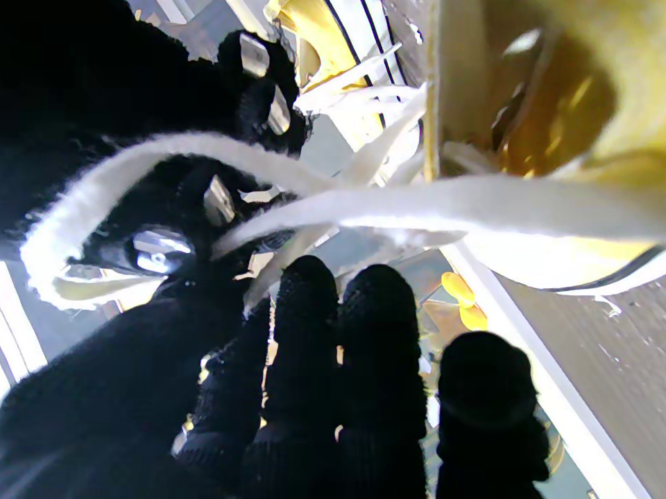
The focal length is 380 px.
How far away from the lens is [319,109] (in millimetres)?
327

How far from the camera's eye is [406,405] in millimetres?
100

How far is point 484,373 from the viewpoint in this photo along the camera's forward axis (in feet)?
0.30

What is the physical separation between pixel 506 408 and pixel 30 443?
0.312 ft

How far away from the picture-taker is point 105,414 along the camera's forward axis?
0.202ft

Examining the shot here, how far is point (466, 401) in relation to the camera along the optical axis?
0.299 ft

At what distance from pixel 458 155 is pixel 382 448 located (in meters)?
0.07

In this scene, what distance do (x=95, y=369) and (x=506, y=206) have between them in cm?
8.5

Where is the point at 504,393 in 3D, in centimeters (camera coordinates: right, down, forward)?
(3.9, 3.3, 8.9)

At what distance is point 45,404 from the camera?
5.9 cm

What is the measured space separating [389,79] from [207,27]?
0.51 m

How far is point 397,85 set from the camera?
0.982 ft

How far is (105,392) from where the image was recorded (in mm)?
63

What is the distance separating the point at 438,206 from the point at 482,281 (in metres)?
0.43

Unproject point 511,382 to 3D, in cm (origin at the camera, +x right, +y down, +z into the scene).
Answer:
(4.1, 3.1, 9.0)

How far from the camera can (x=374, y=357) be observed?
0.346 feet

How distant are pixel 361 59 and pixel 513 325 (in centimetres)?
34.5

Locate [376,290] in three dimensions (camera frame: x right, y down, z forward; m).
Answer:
(0.013, 0.013, 0.116)
